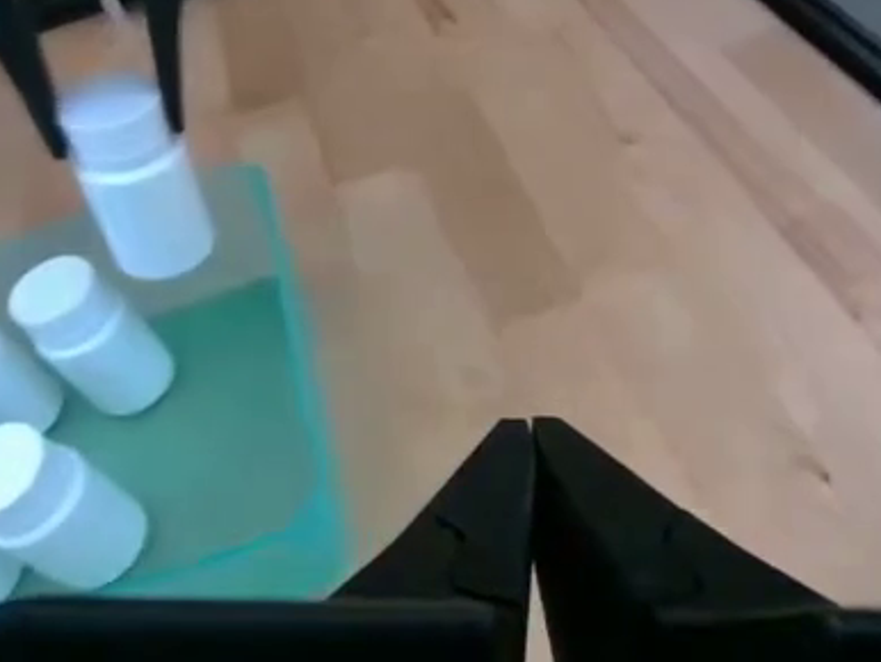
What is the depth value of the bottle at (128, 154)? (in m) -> 0.254 metres
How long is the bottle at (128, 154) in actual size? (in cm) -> 7.6 centimetres
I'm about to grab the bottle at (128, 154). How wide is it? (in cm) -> 4.0 centimetres
